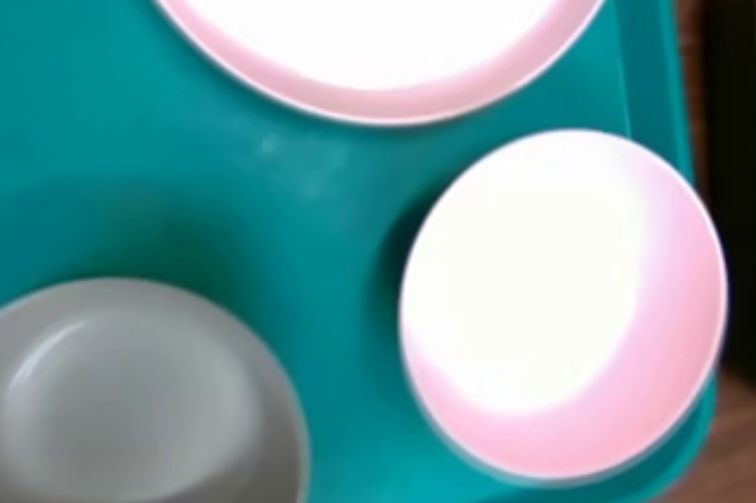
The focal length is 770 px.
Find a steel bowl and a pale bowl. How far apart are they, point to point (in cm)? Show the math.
Steel bowl: at (109, 449), depth ~ 28.5 cm
Pale bowl: at (563, 305), depth ~ 29.8 cm
Offset in the image plane ~ 18.0 cm
Depth offset = 29.8 - 28.5 = 1.3 cm
Distance = sqrt(offset in the image plane**2 + depth offset**2) = sqrt(18.0**2 + 1.3**2) = 18.0 cm
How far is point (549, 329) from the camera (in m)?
0.298
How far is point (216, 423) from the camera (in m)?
0.285
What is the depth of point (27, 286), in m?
0.272
